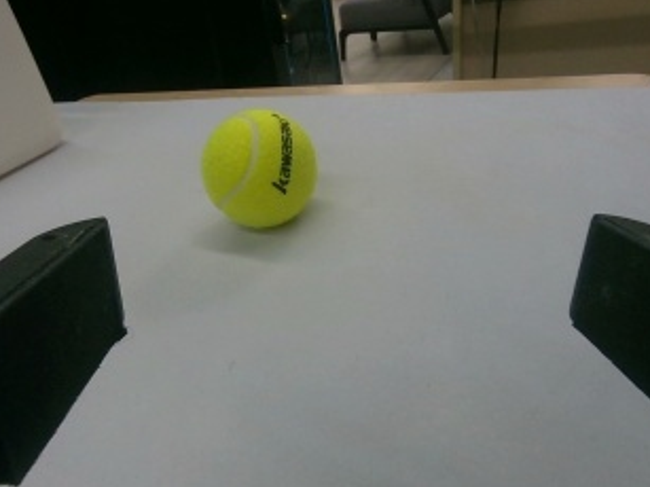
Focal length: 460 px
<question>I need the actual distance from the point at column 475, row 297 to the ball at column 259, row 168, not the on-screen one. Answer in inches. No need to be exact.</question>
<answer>5 inches.</answer>
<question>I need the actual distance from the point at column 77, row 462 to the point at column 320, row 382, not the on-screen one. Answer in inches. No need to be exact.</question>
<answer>4 inches.</answer>
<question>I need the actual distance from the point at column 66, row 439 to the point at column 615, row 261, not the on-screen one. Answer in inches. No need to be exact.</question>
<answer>7 inches.</answer>
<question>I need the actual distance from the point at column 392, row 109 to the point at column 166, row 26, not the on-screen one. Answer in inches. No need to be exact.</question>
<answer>38 inches.</answer>
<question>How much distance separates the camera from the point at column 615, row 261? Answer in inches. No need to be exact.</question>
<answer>3 inches.</answer>
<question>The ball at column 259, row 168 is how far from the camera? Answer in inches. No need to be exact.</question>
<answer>9 inches.</answer>
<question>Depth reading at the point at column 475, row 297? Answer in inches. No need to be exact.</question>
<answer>8 inches.</answer>
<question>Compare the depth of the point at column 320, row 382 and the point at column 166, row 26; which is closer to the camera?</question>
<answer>The point at column 320, row 382.</answer>
